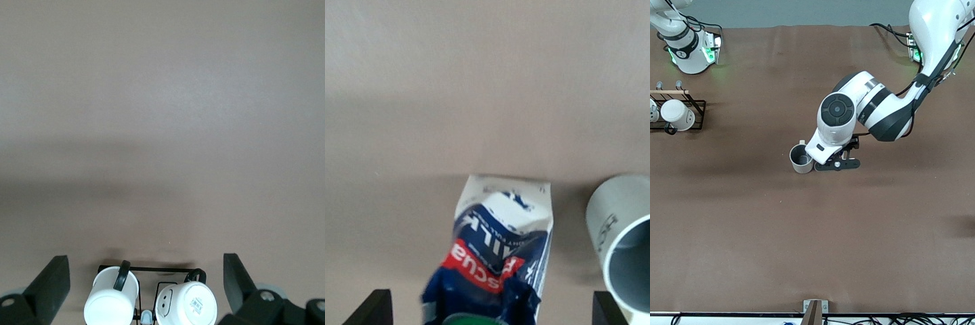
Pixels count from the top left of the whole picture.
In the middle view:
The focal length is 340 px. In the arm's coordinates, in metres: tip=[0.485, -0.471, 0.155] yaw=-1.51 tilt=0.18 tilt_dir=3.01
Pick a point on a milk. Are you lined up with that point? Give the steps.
Milk: pixel (489, 285)
Spot straight below the gripper: (492, 311)
Offset right in the image ≈ -0.001 m
Offset up in the image ≈ 0.009 m
Image right, in the arm's axes = (cos(yaw), sin(yaw)) = (cos(-1.51), sin(-1.51)) = (0.061, -0.998)
Image up, in the arm's axes = (-sin(yaw), cos(yaw)) = (0.998, 0.061)
Move = offset right · image right + offset up · image up = -0.001 · (0.061, -0.998) + 0.009 · (0.998, 0.061) = (0.009, 0.002) m
New position = tip + move = (0.485, -0.471) + (0.009, 0.002) = (0.494, -0.469) m
Distance to move = √(0.009² + 0.002²) = 0.009 m
Lined up (within 0.02 m)? 0.009 < 0.02, so yes
